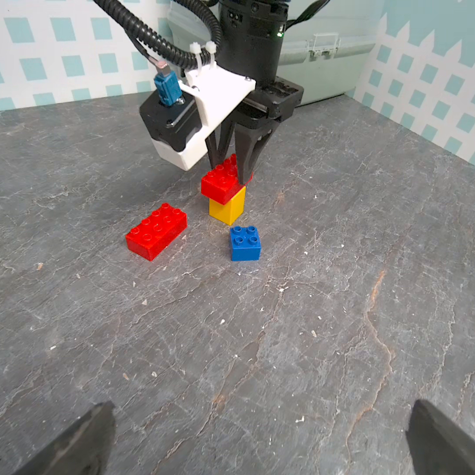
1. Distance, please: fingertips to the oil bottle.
can't see any oil bottle
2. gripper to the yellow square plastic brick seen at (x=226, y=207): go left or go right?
left
